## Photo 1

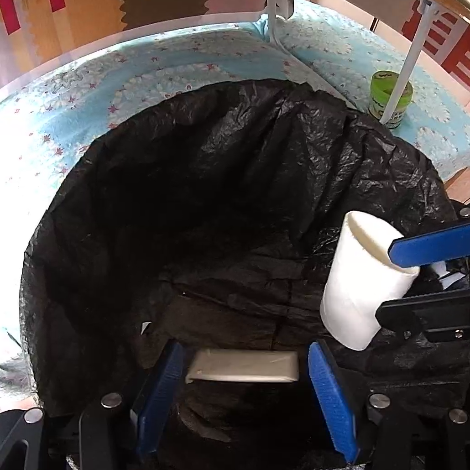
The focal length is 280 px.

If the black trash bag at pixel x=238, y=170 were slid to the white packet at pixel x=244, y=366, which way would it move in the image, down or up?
Down

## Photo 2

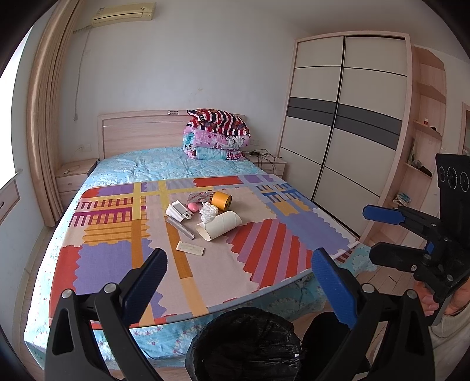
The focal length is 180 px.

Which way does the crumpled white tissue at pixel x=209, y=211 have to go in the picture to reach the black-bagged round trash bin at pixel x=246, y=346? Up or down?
Down

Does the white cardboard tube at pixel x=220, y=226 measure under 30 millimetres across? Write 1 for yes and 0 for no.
0

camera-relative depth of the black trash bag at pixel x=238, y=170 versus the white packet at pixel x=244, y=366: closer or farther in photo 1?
Farther

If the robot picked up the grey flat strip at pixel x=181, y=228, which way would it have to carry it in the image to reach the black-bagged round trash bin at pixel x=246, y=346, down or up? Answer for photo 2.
Down

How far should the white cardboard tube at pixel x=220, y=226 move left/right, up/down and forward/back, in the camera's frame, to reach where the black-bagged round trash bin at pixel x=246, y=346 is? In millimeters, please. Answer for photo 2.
Right: 63 millimetres; down: 343 millimetres; back: 28 millimetres

